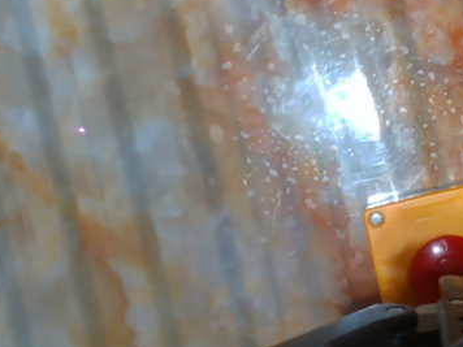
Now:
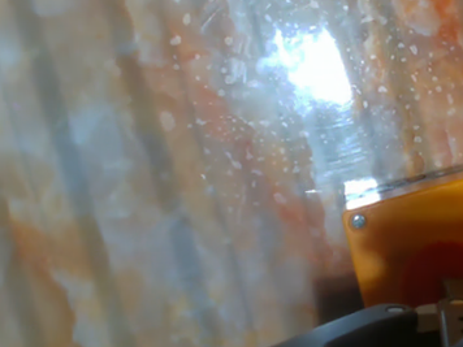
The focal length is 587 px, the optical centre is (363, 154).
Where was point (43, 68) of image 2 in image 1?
[114, 86]
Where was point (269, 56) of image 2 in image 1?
[305, 79]
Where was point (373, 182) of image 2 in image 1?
[393, 192]
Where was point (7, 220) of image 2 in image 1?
[76, 215]
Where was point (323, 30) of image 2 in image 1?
[352, 58]
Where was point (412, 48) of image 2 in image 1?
[430, 75]
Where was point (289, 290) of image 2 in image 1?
[315, 286]
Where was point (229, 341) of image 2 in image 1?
[262, 329]
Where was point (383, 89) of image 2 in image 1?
[403, 109]
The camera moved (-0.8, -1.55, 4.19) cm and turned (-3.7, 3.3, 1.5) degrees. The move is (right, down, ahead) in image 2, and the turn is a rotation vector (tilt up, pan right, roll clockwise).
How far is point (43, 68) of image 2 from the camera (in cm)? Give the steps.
In image 1: (114, 86)
Lens distortion: small
Without the rotation = (114, 86) rotated by (3.7, -3.3, -1.5) degrees = (68, 52)
Shift in x = 68 − 43 = 25 px
Pixels from centre = 68 − 363 = -295 px
Depth = (focal length × move right − pixels from centre × move ahead) ÷ shift = (587 × (-0.8) − (-295) × 4.19) ÷ 25 = (-469.6 − (-1236.05)) ÷ 25 = 766.45 ÷ 25 = 30.7 cm
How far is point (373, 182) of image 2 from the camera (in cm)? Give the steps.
In image 1: (393, 192)
Lens distortion: small
Without the rotation = (393, 192) rotated by (3.7, -3.3, -1.5) degrees = (360, 154)
Shift in y = 154 − 182 = -28 px
Pixels from centre = 154 − 154 = 0 px
Depth = (focal length × move down − pixels from centre × move ahead) ÷ shift = (587 × (-1.55) − 0 × 4.19) ÷ (-28) = (-909.85 − 0) ÷ (-28) = -909.85 ÷ (-28) = 32.5 cm
